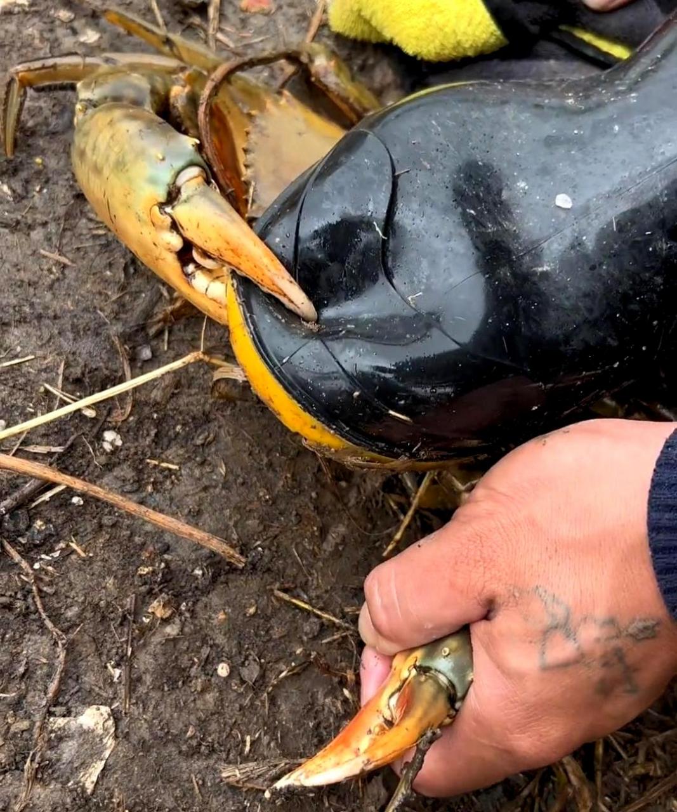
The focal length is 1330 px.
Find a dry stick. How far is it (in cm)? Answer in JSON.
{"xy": [129, 655], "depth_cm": 44.4}
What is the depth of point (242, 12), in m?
0.558
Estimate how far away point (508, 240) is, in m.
0.384
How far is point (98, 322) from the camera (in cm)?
48.7
